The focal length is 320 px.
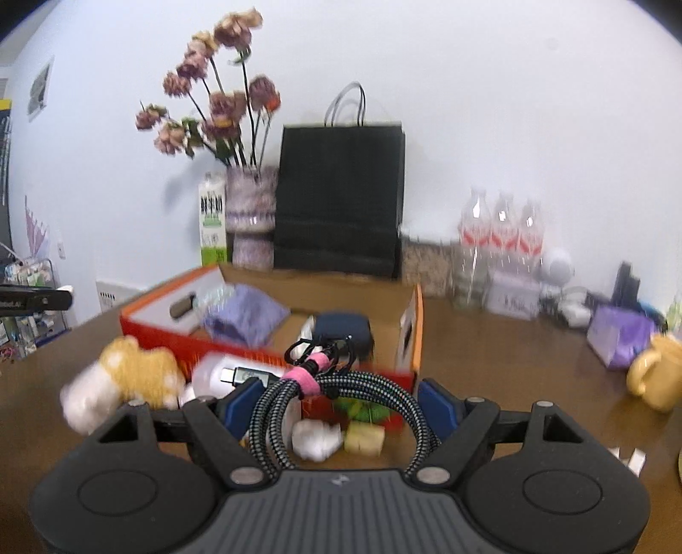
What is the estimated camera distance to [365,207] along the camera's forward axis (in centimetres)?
58.4

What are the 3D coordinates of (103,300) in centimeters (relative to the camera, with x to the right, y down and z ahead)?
(-106.1, -3.2, 112.3)

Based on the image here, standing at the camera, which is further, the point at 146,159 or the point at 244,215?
the point at 146,159

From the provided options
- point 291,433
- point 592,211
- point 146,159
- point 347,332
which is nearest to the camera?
point 291,433

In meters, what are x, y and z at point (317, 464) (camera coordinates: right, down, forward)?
(-0.020, 0.128, 0.237)

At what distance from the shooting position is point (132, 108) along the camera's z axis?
0.761 meters

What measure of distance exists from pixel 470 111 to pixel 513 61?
17.9cm

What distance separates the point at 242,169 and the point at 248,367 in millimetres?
519

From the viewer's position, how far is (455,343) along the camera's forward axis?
0.439 m

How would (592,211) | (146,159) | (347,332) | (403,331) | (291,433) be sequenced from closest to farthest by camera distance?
1. (291,433)
2. (347,332)
3. (403,331)
4. (592,211)
5. (146,159)

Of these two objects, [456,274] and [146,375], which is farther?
[456,274]

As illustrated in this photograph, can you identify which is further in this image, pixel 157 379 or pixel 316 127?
pixel 316 127

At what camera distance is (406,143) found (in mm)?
615

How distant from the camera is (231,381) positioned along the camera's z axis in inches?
9.19

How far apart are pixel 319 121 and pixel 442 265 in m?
0.432

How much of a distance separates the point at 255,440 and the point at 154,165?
103.8 cm

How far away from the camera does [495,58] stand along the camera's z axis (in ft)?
1.547

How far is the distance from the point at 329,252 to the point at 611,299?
0.691 m

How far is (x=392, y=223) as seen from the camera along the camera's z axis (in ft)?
1.889

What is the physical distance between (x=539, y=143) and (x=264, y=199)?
24.45 inches

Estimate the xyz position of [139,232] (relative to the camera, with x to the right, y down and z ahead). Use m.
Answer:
(-0.710, -0.265, 0.927)

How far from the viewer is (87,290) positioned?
116.0 centimetres

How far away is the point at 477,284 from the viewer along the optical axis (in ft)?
1.832
